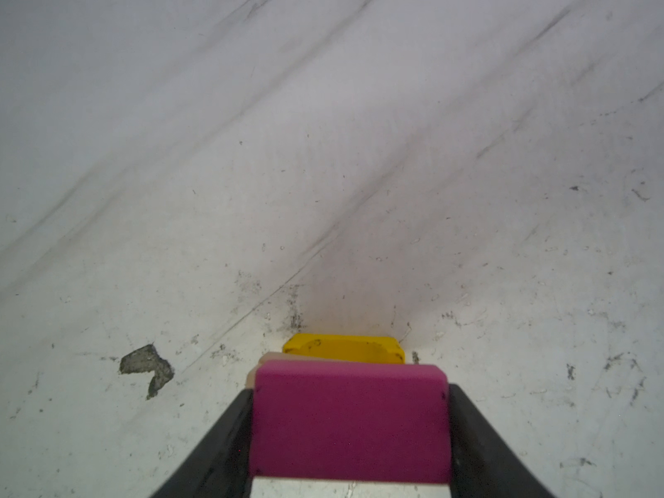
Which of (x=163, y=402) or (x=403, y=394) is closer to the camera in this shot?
(x=403, y=394)

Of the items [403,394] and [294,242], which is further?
[294,242]

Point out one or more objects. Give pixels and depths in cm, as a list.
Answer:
- magenta block [350, 422]: 8.7 cm

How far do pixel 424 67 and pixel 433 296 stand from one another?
13.3cm

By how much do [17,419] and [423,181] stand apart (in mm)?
270

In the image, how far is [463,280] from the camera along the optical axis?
158 mm

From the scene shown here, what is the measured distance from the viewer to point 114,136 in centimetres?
18.5

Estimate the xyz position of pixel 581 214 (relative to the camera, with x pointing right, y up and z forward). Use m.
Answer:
(0.145, 0.019, 0.155)

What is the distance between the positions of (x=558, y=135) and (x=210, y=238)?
218mm

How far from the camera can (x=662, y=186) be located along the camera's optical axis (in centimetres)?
15.2

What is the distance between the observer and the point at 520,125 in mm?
162

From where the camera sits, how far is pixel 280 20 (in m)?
0.182

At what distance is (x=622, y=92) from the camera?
0.158m

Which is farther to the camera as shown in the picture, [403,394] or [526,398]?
[526,398]

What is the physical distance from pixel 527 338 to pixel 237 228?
177mm

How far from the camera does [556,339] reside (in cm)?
15.0

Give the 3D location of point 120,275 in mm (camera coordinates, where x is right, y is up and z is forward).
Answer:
(-127, -15, 176)

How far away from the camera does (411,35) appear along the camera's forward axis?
0.173 m
